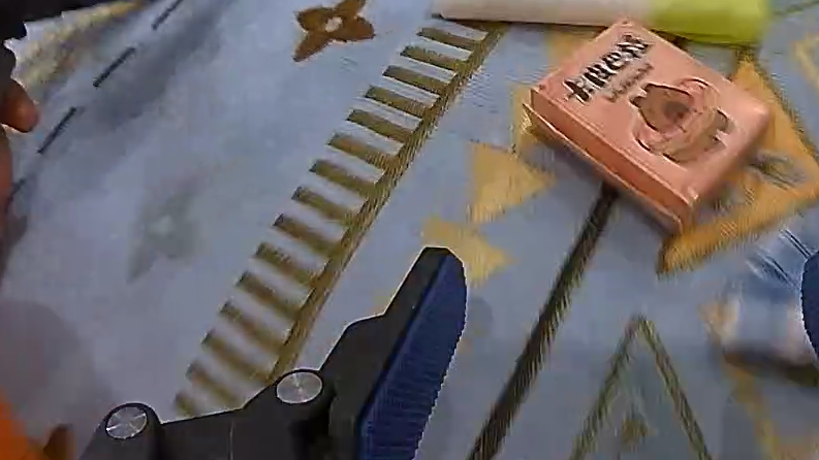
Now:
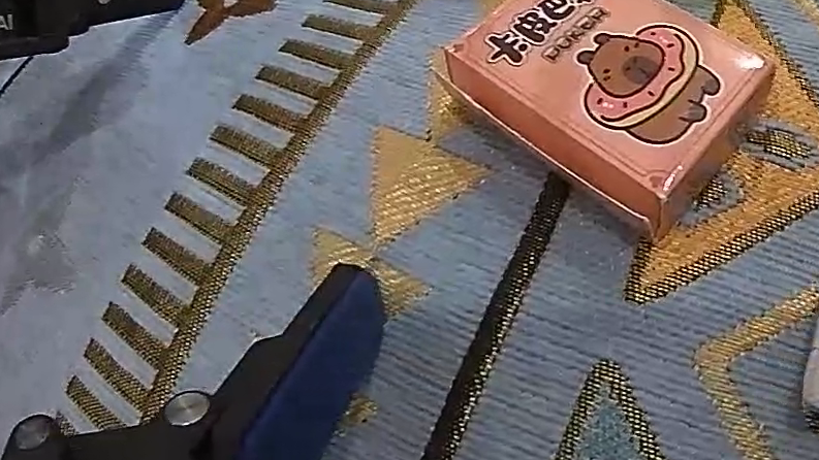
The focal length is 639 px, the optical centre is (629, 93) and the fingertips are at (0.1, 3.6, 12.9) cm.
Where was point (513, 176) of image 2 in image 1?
[576, 182]
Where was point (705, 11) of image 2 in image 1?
[725, 66]
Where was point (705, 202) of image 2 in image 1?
[719, 208]
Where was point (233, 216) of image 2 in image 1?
[356, 205]
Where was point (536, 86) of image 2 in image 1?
[599, 119]
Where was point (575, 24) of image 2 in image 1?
[629, 75]
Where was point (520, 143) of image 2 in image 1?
[585, 160]
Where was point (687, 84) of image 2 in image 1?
[709, 123]
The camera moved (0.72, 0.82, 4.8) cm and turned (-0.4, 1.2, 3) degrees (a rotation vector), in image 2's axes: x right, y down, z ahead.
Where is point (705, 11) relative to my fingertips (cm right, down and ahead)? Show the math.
In image 1: (725, 66)
Lens distortion: small
Without the rotation = (725, 66) rotated by (0.4, -1.2, -3) degrees = (710, 57)
Shift in y = 57 - 11 = 46 px
Pixels from centre = 57 - 93 = -36 px
Depth = (focal length * move down - pixels from centre * move ahead) / shift = (639 * 0.82 - (-36) * 4.8) / 46 = (523.98 - (-172.8)) / 46 = 696.78 / 46 = 15.1 cm
Right of the camera = (x - centre x) * depth / focal length = (705 - 629) * 15.1 / 639 = 1.8 cm
Down from the camera = (y - centre y) * depth / focal length = (11 - 93) * 15.1 / 639 = -1.9 cm
Offset = (right, down, depth) - fingertips = (1.8, -1.9, 15.1) - (0.1, 3.6, 12.9) = (1.7, -5.5, 2.2) cm
Between the fingers? no
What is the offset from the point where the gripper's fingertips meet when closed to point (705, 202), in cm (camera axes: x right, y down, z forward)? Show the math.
In image 1: (719, 208)
Lens distortion: small
Without the rotation = (719, 208) rotated by (0.4, -1.2, -3) degrees = (711, 199)
Shift in x = 711 - 705 = 6 px, too small to triangulate
Depth: about 12.4 cm
Right of the camera = (x - centre x) * depth / focal length = (705 - 629) * 12.4 / 639 = 1.5 cm
Down from the camera = (y - centre y) * depth / focal length = (202 - 93) * 12.4 / 639 = 2.1 cm
Offset = (right, down, depth) - fingertips = (1.5, 2.1, 12.4) - (0.1, 3.6, 12.9) = (1.4, -1.5, -0.5) cm
Between the fingers? maybe
